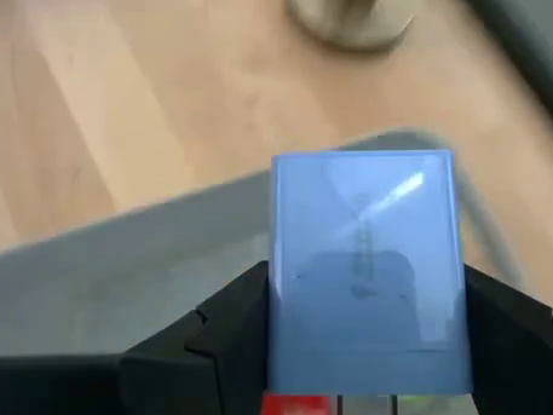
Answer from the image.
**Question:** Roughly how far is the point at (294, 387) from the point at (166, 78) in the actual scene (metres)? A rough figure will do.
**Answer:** 0.23 m.

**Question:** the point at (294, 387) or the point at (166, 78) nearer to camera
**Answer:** The point at (294, 387).

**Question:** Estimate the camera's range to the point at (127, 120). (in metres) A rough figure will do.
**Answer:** 0.24 m.

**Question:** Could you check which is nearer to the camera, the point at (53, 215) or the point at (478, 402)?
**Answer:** The point at (478, 402).

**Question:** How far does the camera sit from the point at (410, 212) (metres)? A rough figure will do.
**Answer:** 0.08 m.

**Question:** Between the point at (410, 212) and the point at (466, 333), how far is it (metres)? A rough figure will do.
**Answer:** 0.03 m.

